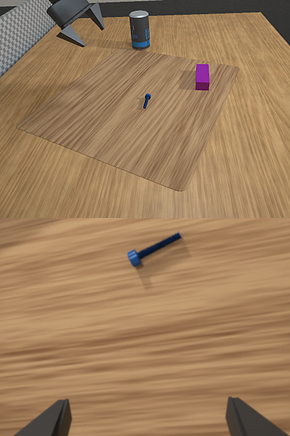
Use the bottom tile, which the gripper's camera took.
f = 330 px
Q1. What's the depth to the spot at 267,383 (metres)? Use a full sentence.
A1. Relative to the camera, the spot at 267,383 sits at a depth of 0.287m.

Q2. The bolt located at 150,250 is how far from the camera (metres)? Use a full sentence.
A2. The range from the camera to the bolt located at 150,250 is 0.305m.

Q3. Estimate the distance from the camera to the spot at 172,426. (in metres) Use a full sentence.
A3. The spot at 172,426 lies at roughly 0.304m from the camera.

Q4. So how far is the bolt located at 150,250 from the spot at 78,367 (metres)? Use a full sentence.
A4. Going straight from the bolt located at 150,250 to the spot at 78,367 covers 0.133m.

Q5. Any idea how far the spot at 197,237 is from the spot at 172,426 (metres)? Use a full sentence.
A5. distance from the spot at 197,237 to the spot at 172,426 is roughly 0.174m

